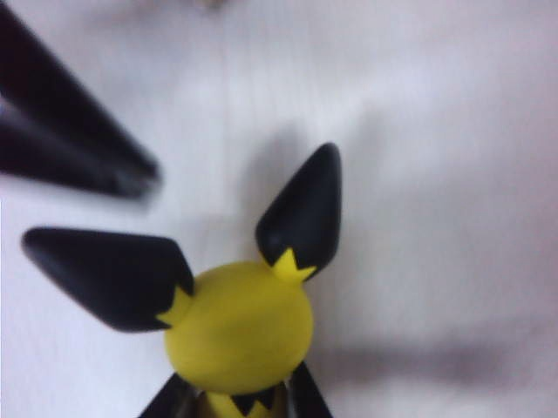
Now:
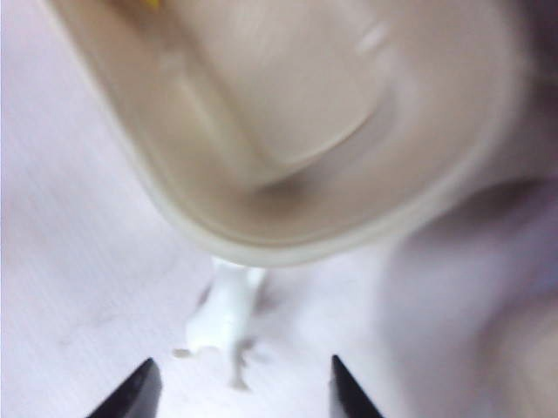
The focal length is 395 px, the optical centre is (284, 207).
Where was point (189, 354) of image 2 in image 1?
out of view
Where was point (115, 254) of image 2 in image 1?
out of view
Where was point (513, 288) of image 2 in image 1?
out of view
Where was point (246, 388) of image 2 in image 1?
out of view
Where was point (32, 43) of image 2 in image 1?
out of view
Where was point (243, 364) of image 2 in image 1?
out of view
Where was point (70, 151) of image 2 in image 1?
out of view
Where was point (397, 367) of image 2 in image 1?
out of view
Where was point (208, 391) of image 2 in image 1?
out of view
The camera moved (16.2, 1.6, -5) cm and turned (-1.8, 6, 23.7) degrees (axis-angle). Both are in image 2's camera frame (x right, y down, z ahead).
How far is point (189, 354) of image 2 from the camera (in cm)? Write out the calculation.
In image 1: out of view, so can't triangulate
Estimated depth ~ 15.4 cm
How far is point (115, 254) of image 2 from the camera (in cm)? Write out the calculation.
In image 1: out of view, so can't triangulate
Estimated depth ~ 15.6 cm
